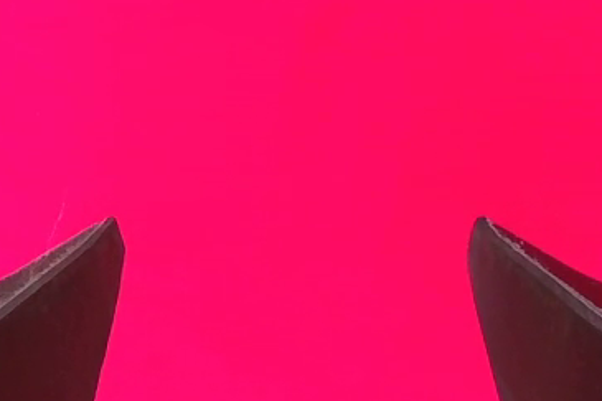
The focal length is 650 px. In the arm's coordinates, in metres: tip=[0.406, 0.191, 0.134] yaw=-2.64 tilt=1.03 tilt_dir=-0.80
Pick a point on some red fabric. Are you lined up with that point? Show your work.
Red fabric: pixel (289, 33)
Where the gripper would land if it went straight down: (411, 230)
Offset right in the image ≈ -0.051 m
Offset up in the image ≈ 0.084 m
Image right, in the arm's axes = (cos(yaw), sin(yaw)) = (cos(-2.64), sin(-2.64)) = (-0.877, -0.481)
Image up, in the arm's axes = (-sin(yaw), cos(yaw)) = (0.481, -0.877)
Move = offset right × image right + offset up × image up = -0.051 × (-0.877, -0.481) + 0.084 × (0.481, -0.877) = (0.085, -0.049) m
New position = tip + move = (0.406, 0.191) + (0.085, -0.049) = (0.491, 0.142) m
Length of the move = √(0.085² + (-0.049)²) = 0.098 m
Lined up (within 0.02 m)? 0.098 ≥ 0.02, so no
